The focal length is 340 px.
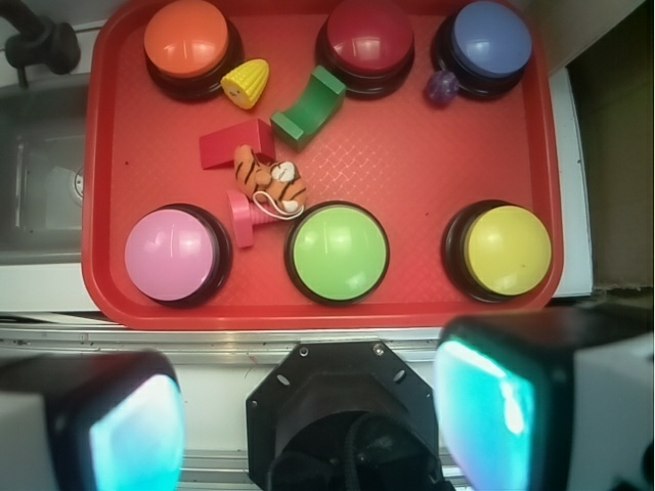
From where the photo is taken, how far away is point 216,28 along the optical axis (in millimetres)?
265

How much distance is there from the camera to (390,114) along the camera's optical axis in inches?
11.77

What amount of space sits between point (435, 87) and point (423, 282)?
169 millimetres

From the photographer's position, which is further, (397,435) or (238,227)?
(238,227)

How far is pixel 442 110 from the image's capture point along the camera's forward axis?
0.30 metres

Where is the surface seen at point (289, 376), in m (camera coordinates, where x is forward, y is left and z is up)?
(0.270, 0.018, -0.102)

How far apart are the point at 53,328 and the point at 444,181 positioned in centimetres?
37.5

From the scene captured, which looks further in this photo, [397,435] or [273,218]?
[273,218]

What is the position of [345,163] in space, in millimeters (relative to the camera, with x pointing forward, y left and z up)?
(294, -30, 76)

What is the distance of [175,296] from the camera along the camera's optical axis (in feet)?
0.85

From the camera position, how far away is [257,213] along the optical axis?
0.26 m

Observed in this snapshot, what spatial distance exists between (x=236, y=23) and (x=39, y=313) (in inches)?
12.62

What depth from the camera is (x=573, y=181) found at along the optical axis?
0.31 m

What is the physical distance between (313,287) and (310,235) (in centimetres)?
4.0

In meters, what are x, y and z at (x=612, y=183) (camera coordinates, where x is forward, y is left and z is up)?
(0.291, -0.282, 0.063)

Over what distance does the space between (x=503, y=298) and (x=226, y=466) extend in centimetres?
27.7

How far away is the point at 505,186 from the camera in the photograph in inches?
11.84

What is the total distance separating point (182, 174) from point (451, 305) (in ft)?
0.85

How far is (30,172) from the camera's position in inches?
11.68

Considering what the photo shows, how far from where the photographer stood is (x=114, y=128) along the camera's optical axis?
29.1 cm

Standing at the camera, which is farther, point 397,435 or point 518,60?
point 518,60
